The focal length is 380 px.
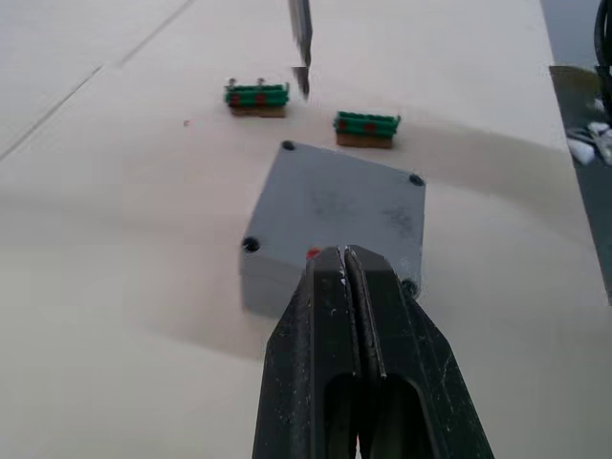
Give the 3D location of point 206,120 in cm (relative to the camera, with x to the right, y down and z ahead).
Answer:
(-7.1, -7.7, 26.6)

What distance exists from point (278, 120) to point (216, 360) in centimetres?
17.6

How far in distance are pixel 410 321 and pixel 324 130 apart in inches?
8.97

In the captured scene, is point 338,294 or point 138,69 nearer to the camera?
point 338,294

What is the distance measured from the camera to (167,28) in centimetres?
32.9

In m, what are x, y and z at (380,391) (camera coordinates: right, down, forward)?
(0.011, 0.025, 0.058)

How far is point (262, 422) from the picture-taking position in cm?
5.6

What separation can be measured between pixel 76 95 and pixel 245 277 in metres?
0.204

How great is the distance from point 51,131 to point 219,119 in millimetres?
107

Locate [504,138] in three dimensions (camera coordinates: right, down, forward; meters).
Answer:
(0.160, -0.073, 0.302)

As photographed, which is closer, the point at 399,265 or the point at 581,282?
the point at 399,265

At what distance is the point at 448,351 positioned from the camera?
64mm

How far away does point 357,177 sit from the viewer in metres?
0.179

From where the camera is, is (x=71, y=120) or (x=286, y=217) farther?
(x=71, y=120)

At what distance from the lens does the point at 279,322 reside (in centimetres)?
7.1

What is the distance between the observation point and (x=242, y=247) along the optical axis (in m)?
0.150

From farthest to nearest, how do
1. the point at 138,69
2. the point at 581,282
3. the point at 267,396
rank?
the point at 138,69 > the point at 581,282 > the point at 267,396

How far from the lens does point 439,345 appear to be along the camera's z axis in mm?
64

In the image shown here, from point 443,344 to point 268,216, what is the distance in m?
0.105

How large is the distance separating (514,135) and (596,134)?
1359mm

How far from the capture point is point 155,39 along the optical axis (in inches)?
12.44

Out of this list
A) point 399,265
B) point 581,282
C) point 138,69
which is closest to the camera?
point 399,265

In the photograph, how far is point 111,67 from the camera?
0.938 feet
